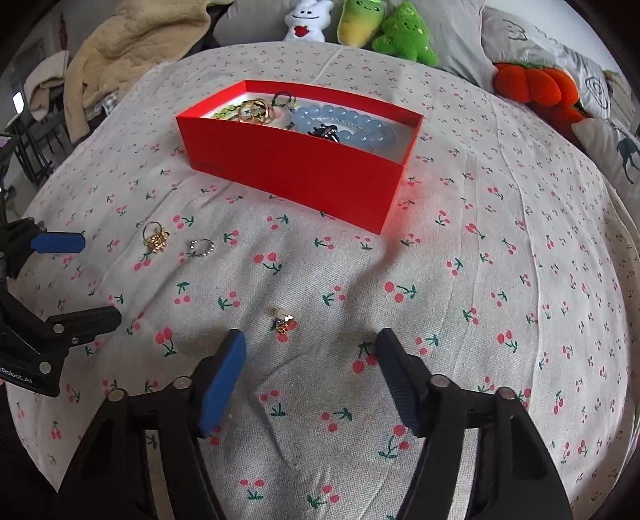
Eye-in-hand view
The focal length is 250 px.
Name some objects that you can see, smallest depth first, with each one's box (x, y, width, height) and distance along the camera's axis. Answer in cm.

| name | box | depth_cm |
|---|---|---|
| red box | [177, 80, 246, 154] | 13.5 |
| small gold earring | [142, 221, 28, 33] | 14.7 |
| blue bead bracelet | [292, 104, 104, 46] | 16.0 |

